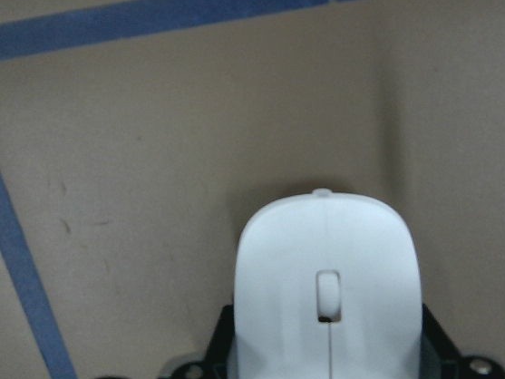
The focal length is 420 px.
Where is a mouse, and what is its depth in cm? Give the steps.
Pixel: (327, 286)
Endpoints: (234, 289), (420, 289)
Size in pixels = 420 - 234 = 186 px
Actual size ≈ 5.6 cm
Distance from the camera = focal length * actual size / size in pixels = 420 * 5.6 / 186 = 12.6 cm
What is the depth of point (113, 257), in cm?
14.4
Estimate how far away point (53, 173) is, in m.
0.135
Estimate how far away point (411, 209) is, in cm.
14.1
